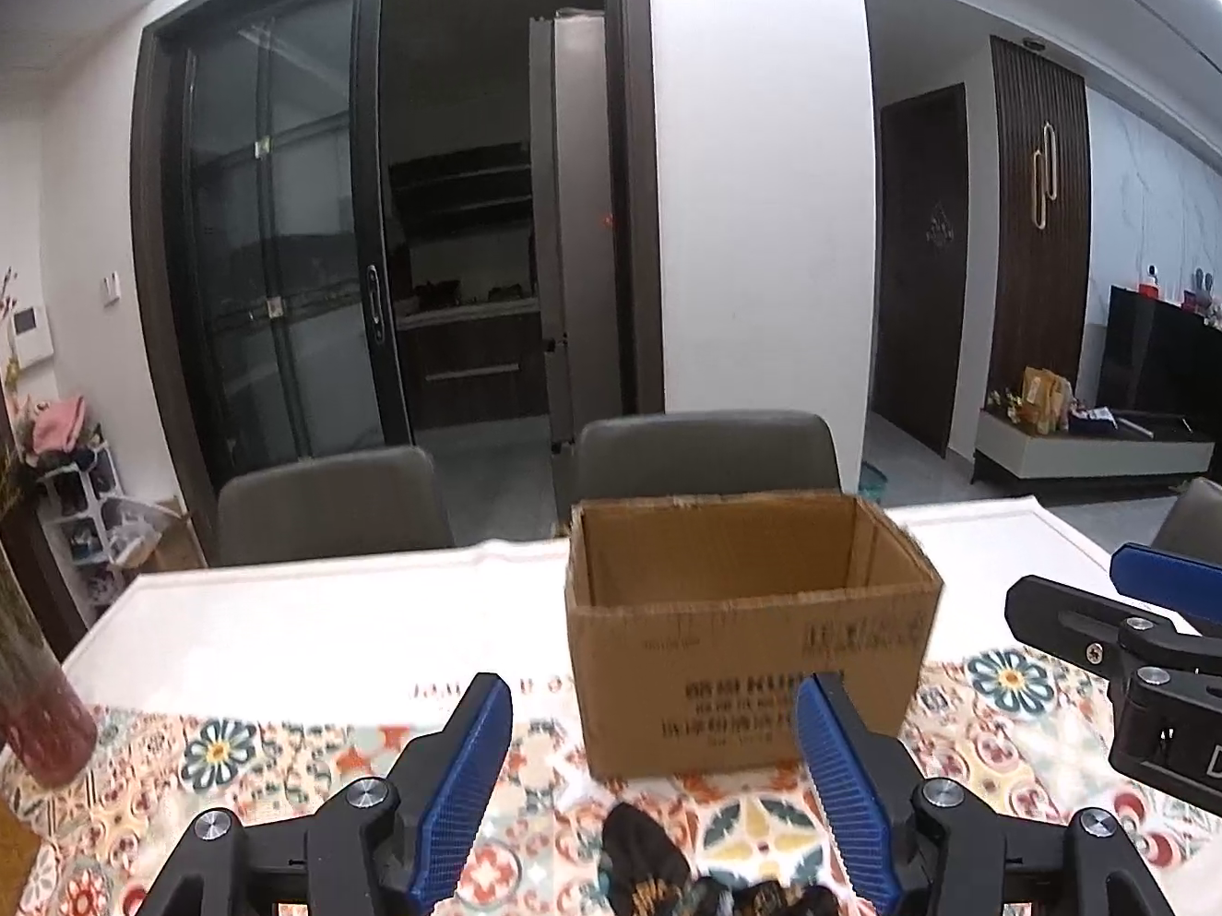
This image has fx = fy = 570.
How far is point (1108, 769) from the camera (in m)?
0.326
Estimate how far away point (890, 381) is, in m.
3.327
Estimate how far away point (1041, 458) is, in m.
2.094
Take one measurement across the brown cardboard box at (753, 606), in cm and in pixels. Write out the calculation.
Actual size ≈ 20.3 cm
Opposite edges: (749, 496), (761, 765)
Size in the image = √((761 - 749)² + (765 - 496)²) = 269 px
